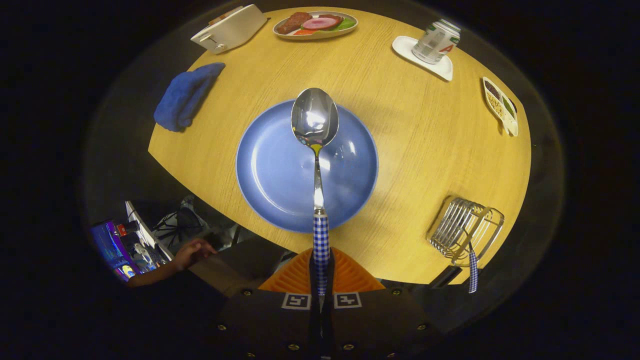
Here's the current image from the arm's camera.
Which object, the spoon near (315,125) or the blue plate near (265,170), has more distance to the camera? Answer in a sentence.
In terms of distance to the camera, between the spoon near (315,125) and the blue plate near (265,170) the larger belongs to the blue plate.
i need the depth for pixel (399,270)
Answer in m. Tell me briefly.
The depth of pixel (399,270) is 0.242 m.
What distance separates pixel (426,178) from the camera in m? Tell me briefly.
Along the camera's viewing axis, pixel (426,178) is 0.210 m out.
distance from pixel (221,180) to pixel (397,93) in m? Tell me briefly.
The distance separating pixel (221,180) and pixel (397,93) is roughly 0.335 m.
Camera-to-pixel (400,250) range in m? Answer in a sentence.
From the viewpoint of this photo, pixel (400,250) is 0.235 m away.
Estimate the distance from the camera to pixel (317,218). Answer in m. Tell me briefly.
The depth at pixel (317,218) is 0.123 m.
Find the real distance, not the image one, between the spoon near (315,125) and the blue plate near (265,170). Answer in m. Answer in a sentence.
The distance separating the spoon near (315,125) and the blue plate near (265,170) is roughly 0.125 m.
